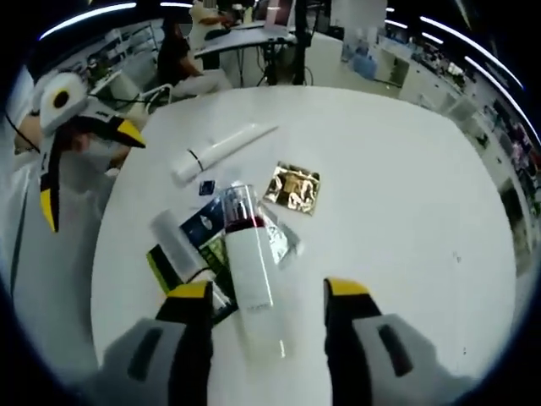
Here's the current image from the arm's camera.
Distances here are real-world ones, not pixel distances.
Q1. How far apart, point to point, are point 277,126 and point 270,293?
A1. Around 10.3 inches.

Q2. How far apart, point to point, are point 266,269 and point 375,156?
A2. Around 9.9 inches.

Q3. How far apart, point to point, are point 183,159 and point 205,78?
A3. Around 54.7 inches.

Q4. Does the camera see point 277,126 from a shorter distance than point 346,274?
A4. No.

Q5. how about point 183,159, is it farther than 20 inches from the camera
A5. No.

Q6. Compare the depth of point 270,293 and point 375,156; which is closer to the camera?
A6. Point 270,293.

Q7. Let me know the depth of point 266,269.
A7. Around 5.5 inches.

